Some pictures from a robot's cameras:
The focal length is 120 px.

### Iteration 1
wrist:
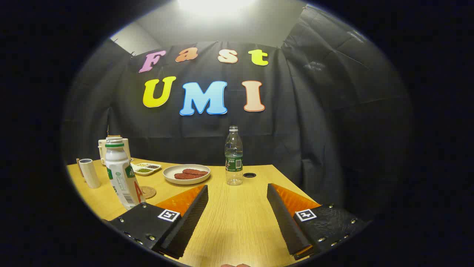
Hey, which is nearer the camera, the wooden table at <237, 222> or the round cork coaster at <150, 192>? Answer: The wooden table.

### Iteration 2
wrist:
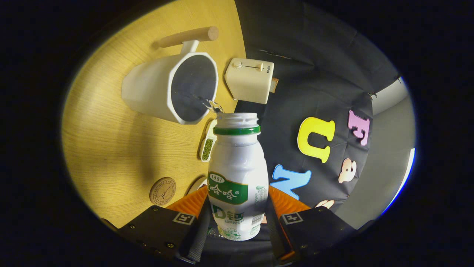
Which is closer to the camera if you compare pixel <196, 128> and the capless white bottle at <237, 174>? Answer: The capless white bottle at <237, 174>.
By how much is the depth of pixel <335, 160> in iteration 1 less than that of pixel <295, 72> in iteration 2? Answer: 16.4 centimetres.
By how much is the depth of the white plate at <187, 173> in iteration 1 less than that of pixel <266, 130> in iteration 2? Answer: 30.9 centimetres.

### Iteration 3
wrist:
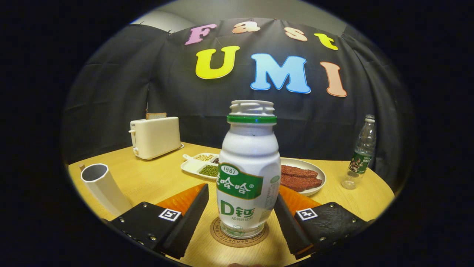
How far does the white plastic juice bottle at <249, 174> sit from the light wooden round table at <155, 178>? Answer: Approximately 31.0 centimetres.
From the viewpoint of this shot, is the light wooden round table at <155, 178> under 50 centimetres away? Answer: Yes.
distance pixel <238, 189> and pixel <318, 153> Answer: Approximately 69.0 centimetres.
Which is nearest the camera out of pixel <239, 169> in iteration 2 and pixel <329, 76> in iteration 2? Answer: Pixel <239, 169> in iteration 2.
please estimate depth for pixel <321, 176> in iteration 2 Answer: Approximately 71.4 centimetres.
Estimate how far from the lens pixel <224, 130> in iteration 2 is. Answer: Approximately 8.8 centimetres.
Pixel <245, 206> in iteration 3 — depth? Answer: Approximately 8.2 centimetres.
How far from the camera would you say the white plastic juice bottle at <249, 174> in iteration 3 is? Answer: Approximately 7.7 centimetres.
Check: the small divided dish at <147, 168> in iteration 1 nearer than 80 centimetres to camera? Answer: Yes.
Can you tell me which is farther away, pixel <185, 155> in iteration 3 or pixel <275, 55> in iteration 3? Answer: Pixel <275, 55> in iteration 3.
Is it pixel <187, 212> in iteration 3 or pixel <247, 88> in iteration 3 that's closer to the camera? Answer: Pixel <187, 212> in iteration 3.
